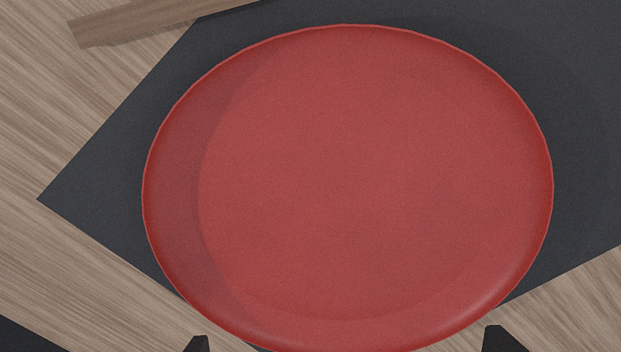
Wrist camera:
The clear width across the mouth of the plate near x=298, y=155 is 241 millimetres.
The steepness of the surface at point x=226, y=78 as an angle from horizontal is 29 degrees.
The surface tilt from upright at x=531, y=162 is 55 degrees.
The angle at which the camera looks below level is 60 degrees.
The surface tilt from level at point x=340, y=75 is 0 degrees.
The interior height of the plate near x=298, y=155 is 18 millimetres.
